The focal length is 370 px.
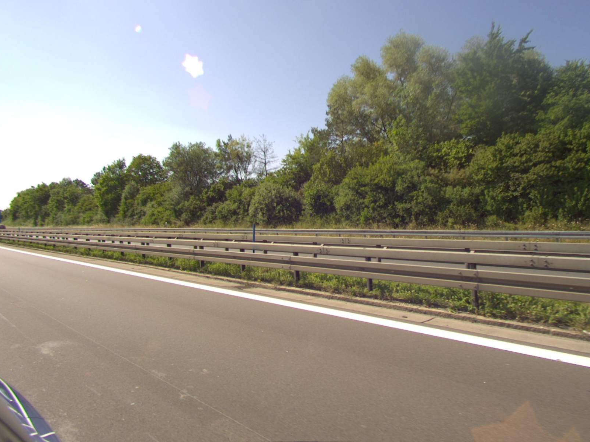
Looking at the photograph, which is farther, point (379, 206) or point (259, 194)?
point (259, 194)

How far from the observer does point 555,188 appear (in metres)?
20.4

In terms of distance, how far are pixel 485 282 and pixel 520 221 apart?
1916 centimetres

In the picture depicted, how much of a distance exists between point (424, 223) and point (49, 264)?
2135 cm

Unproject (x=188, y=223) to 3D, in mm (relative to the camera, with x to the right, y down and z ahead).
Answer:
(-13787, 318, 48349)

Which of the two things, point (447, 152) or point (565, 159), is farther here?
point (447, 152)

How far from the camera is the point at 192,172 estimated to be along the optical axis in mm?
48201

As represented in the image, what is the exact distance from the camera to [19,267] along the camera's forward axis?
14227 mm

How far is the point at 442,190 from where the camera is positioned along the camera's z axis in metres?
24.6

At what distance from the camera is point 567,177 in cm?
1981

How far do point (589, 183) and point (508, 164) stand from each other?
4.17m

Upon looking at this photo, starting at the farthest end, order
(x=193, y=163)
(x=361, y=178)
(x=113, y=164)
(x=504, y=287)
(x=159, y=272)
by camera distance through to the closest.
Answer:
(x=113, y=164) > (x=193, y=163) > (x=361, y=178) > (x=159, y=272) > (x=504, y=287)

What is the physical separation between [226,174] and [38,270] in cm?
3610

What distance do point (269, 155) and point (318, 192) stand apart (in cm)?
1574

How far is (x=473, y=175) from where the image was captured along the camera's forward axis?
934 inches

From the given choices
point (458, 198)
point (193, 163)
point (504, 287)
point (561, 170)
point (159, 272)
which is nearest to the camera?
point (504, 287)

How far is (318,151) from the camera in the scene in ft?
116

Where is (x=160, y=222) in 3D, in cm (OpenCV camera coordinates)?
(-1856, 23, 5184)

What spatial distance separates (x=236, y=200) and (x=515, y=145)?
27462 millimetres

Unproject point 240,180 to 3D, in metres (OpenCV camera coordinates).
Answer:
(-6.70, -4.96, 46.25)

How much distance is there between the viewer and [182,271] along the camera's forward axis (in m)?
11.6

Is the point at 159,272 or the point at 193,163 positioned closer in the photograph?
the point at 159,272

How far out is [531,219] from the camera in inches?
815
